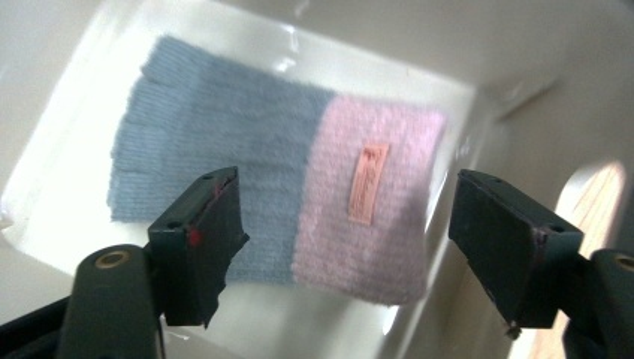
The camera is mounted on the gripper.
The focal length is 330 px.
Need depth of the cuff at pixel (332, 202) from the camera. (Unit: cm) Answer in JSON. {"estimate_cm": 13.8}
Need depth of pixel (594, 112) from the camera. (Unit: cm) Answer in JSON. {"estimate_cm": 11.8}
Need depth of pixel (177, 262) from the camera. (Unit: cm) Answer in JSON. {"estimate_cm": 6.8}
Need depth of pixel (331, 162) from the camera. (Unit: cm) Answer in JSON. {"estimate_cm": 13.9}
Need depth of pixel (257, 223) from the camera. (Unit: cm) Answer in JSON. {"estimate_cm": 15.1}
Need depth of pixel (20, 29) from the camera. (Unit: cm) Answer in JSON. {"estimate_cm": 16.1}
